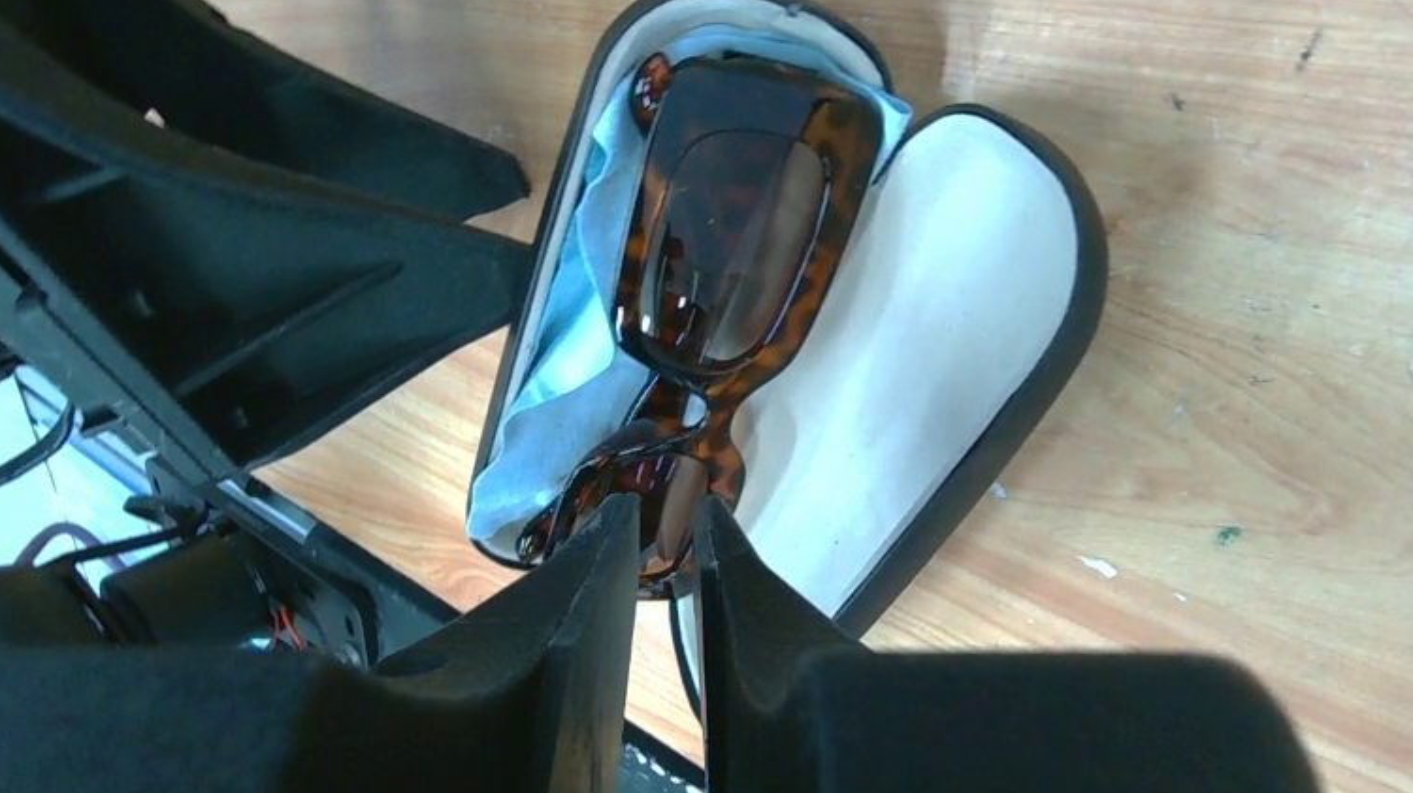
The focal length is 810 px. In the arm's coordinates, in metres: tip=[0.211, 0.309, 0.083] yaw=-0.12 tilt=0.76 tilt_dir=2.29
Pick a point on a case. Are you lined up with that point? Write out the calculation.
Case: pixel (895, 415)
Spot straight below the gripper: (823, 410)
Error right in the image ≈ 0.020 m
Error up in the image ≈ 0.005 m
Image right, in the arm's axes = (cos(yaw), sin(yaw)) = (cos(-0.12), sin(-0.12)) = (0.993, -0.120)
Image up, in the arm's axes = (-sin(yaw), cos(yaw)) = (0.120, 0.993)
Move = error right × image right + error up × image up = 0.020 × (0.993, -0.120) + 0.005 × (0.120, 0.993) = (0.020, 0.003) m
Target = tip + move = (0.211, 0.309) + (0.020, 0.003) = (0.231, 0.312) m
Distance to move = √(0.020² + 0.003²) = 0.02022 m
Lined up (within 0.02 m)? 0.02022 ≥ 0.02, so no
